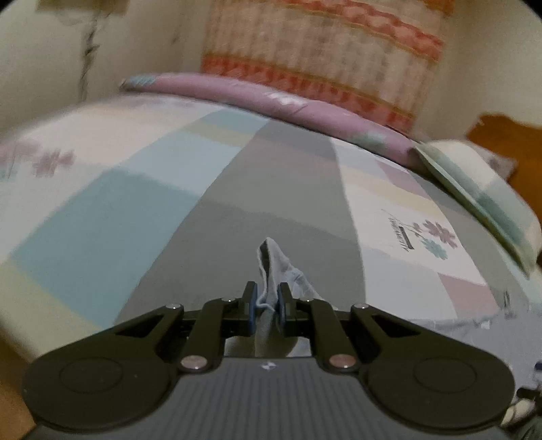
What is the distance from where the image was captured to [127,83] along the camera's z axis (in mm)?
863

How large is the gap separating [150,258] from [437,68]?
2984mm

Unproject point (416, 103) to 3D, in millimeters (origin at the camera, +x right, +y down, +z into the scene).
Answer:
(1541, -1306, 2054)

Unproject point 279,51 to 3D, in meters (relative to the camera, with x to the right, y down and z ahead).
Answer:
(0.103, -1.710, 1.994)

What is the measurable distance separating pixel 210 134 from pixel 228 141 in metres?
0.06

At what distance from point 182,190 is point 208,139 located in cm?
23.5

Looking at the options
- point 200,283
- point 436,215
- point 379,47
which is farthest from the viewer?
point 379,47

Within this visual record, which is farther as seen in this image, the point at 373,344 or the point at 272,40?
the point at 272,40

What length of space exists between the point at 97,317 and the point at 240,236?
18.8 centimetres

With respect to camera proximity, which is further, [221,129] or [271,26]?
[271,26]

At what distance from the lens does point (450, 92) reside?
74.54 inches

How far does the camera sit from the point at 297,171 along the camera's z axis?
0.52m

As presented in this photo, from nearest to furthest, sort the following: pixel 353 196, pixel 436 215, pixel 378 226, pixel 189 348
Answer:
pixel 189 348 → pixel 378 226 → pixel 353 196 → pixel 436 215

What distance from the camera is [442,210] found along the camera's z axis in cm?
63.4

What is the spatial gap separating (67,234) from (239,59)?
8.210 feet

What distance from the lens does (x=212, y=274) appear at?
9.70 inches

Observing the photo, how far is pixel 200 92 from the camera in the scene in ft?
2.93

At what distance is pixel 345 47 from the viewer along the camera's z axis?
74.23 inches

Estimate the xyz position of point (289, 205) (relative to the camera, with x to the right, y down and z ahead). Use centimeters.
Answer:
(3.2, -3.6, 39.3)

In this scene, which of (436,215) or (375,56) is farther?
(375,56)

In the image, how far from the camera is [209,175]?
15.97 inches

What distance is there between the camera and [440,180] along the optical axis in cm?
84.5

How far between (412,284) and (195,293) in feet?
0.95
